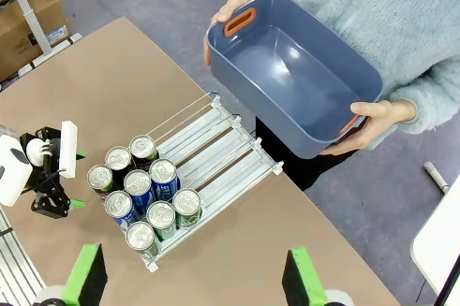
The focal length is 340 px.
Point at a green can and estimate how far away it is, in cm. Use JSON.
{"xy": [185, 201], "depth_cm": 60.6}
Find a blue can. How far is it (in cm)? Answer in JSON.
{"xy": [163, 171], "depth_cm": 63.0}
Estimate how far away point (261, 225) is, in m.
0.73
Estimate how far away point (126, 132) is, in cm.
82.4
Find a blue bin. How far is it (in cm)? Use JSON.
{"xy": [286, 65], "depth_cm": 63.3}
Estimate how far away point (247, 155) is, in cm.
78.8
